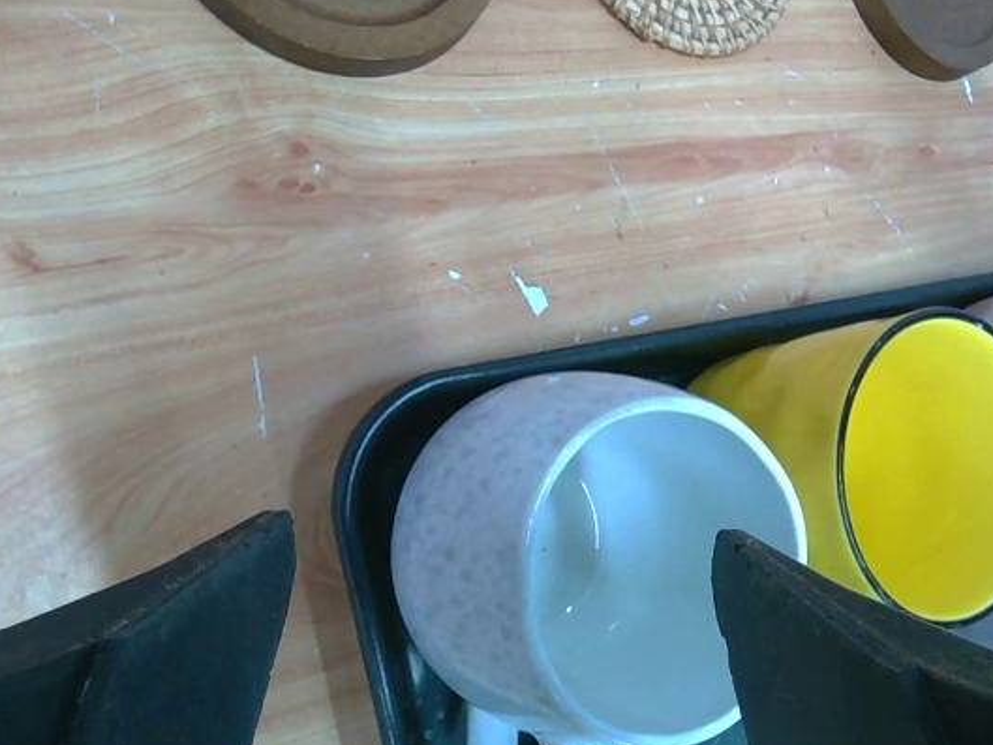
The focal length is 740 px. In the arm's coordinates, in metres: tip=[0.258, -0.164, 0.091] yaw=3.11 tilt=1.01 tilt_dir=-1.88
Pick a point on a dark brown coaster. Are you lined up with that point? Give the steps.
Dark brown coaster: at (348, 32)
Spot straight below the gripper: (499, 538)
Error right in the picture ≈ -0.024 m
Error up in the picture ≈ 0.141 m
Picture right, in the arm's axes = (cos(yaw), sin(yaw)) = (cos(3.11), sin(3.11)) = (-1.000, 0.032)
Picture up, in the arm's axes = (-sin(yaw), cos(yaw)) = (-0.032, -1.000)
Move = error right × picture right + error up × picture up = -0.024 × (-1.000, 0.032) + 0.141 × (-0.032, -1.000) = (0.019, -0.142) m
Target = tip + move = (0.258, -0.164) + (0.019, -0.142) = (0.277, -0.306) m
Distance to move = √(0.019² + (-0.142)²) = 0.143 m
Lined up (within 0.02 m)? 0.143 ≥ 0.02, so no
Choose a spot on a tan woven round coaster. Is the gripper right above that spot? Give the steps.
Tan woven round coaster: at (702, 23)
Spot straight below the gripper: (499, 538)
Error right in the picture ≈ 0.105 m
Error up in the picture ≈ 0.184 m
Picture right, in the arm's axes = (cos(yaw), sin(yaw)) = (cos(3.11), sin(3.11)) = (-1.000, 0.032)
Picture up, in the arm's axes = (-sin(yaw), cos(yaw)) = (-0.032, -1.000)
Move = error right × picture right + error up × picture up = 0.105 × (-1.000, 0.032) + 0.184 × (-0.032, -1.000) = (-0.111, -0.181) m
Target = tip + move = (0.258, -0.164) + (-0.111, -0.181) = (0.147, -0.345) m
Distance to move = √((-0.111)² + (-0.181)²) = 0.212 m
Lined up (within 0.02 m)? 0.212 ≥ 0.02, so no
